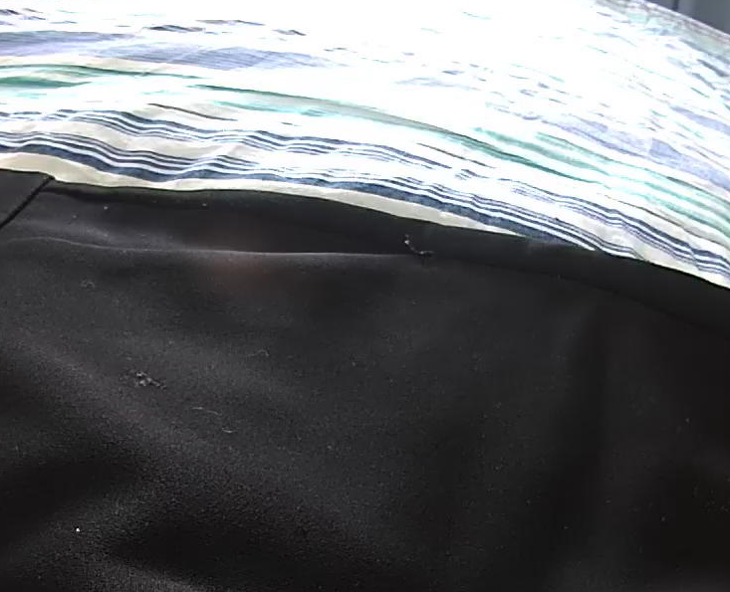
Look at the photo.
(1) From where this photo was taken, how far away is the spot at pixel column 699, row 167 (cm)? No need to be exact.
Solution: approx. 34 centimeters
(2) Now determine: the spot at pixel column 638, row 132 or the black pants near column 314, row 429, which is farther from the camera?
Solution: the spot at pixel column 638, row 132
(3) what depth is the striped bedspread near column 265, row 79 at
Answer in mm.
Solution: approx. 324 millimeters
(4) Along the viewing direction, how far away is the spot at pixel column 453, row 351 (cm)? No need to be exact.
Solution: approx. 16 centimeters
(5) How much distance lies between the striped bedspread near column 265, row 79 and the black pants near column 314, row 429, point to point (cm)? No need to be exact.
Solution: approx. 25 centimeters
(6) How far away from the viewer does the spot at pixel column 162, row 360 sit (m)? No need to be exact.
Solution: approx. 0.14 meters
